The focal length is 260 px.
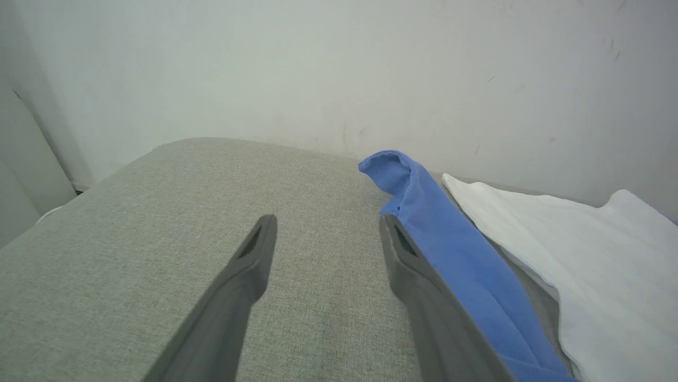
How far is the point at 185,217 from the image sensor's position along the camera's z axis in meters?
0.251

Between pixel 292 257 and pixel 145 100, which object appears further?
pixel 145 100

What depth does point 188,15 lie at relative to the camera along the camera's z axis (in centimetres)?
46.1

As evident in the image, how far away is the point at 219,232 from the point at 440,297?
0.215 m

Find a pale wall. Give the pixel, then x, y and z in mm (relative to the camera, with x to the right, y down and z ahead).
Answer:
(339, 68), at (6, -210, 477)

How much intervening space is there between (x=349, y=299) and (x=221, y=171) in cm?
23.3

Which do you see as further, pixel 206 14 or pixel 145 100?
pixel 145 100

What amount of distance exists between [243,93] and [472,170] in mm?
499

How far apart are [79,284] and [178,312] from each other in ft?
0.284

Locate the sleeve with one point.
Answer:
(450,249)

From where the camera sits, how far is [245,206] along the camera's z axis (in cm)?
26.9

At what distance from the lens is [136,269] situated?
7.83 inches

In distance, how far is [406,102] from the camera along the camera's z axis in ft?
1.614

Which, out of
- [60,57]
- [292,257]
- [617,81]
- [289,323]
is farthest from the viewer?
[60,57]

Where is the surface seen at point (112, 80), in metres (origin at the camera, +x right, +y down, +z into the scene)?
(-0.492, -0.228, 0.558)

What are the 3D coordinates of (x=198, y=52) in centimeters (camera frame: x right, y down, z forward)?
(-26.6, -25.3, 49.7)

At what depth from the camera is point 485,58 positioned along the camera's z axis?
43.1 cm

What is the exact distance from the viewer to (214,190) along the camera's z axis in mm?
289

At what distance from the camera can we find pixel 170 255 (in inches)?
8.30
